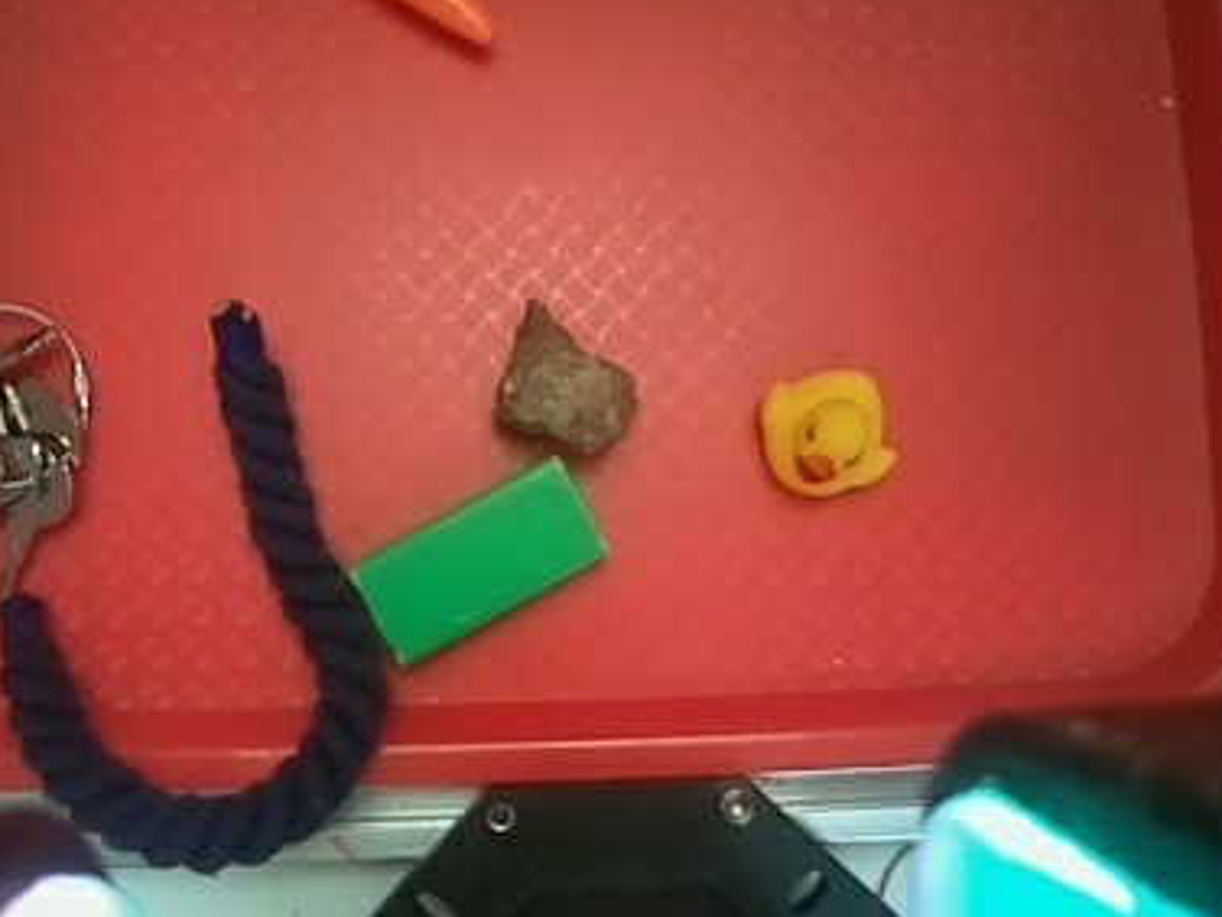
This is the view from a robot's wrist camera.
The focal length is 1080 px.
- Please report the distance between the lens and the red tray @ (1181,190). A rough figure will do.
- 30 centimetres
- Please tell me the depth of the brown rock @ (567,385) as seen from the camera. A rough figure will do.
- 28 centimetres
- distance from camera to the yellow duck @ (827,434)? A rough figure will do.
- 29 centimetres
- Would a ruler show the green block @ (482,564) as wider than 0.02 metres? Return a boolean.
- true
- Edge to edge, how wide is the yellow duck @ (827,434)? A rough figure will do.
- 3 centimetres
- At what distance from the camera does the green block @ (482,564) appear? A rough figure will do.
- 28 centimetres
